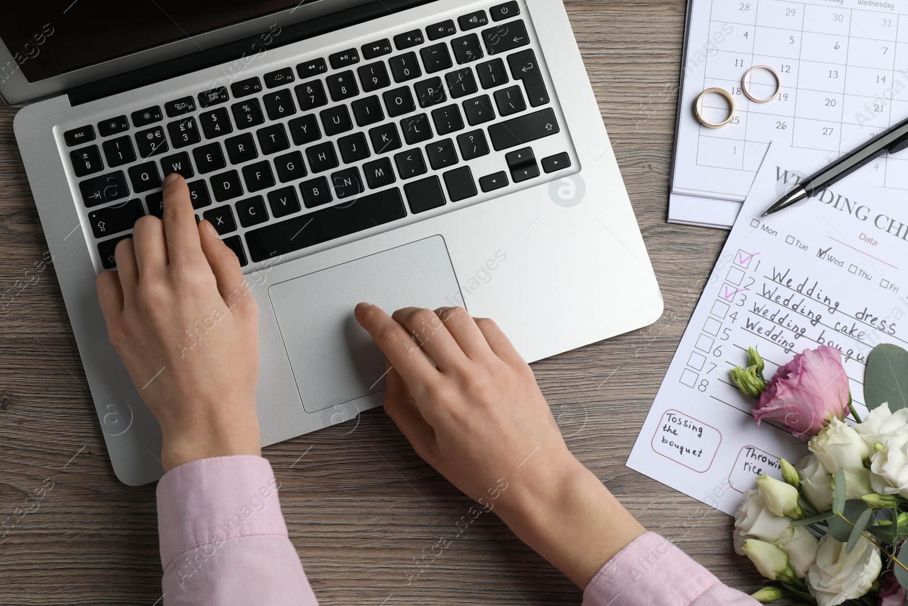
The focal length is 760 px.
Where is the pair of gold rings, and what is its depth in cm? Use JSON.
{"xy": [732, 99], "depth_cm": 47.2}
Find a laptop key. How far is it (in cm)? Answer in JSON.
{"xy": [324, 225], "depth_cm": 43.2}
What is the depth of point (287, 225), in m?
0.43
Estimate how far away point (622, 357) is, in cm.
45.9
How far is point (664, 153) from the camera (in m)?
0.47
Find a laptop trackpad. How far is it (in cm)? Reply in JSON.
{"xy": [335, 326], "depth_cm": 43.2}
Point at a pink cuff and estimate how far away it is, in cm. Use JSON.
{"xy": [216, 504], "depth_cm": 40.4}
